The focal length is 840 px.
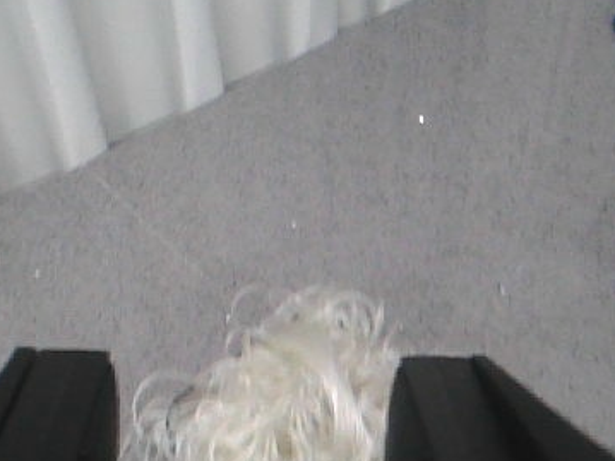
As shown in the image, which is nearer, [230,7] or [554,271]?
[554,271]

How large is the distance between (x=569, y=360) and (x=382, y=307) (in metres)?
0.130

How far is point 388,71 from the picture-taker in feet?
2.772

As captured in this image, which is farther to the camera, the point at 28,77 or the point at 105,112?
the point at 105,112

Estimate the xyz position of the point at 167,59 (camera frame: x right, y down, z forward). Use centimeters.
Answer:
(-13.0, -15.9, 77.1)

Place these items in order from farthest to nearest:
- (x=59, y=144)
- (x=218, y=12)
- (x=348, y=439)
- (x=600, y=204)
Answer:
(x=218, y=12), (x=59, y=144), (x=600, y=204), (x=348, y=439)

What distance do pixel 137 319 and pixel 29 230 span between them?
0.479ft

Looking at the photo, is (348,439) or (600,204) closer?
(348,439)

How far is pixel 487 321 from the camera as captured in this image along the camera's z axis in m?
0.606

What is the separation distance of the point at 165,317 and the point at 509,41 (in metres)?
0.480

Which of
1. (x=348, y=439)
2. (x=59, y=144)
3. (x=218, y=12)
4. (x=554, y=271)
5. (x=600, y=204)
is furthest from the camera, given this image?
(x=218, y=12)

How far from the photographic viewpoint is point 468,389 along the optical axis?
0.107m

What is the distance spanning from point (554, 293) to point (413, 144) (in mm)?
199

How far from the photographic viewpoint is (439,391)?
10.6cm

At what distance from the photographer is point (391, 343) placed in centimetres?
59.4

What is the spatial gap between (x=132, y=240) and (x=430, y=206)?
24.6 centimetres

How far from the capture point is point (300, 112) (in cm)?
80.0

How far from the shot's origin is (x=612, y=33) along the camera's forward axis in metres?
0.878

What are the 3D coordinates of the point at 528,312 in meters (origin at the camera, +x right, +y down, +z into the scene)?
(0.157, 0.058, 0.612)

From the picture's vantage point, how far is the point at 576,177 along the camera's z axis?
71.6 centimetres

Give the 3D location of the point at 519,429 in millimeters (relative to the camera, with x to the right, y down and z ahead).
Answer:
(23, 22, 94)

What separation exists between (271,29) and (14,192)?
0.301 m

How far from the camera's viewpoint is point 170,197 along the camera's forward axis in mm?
716
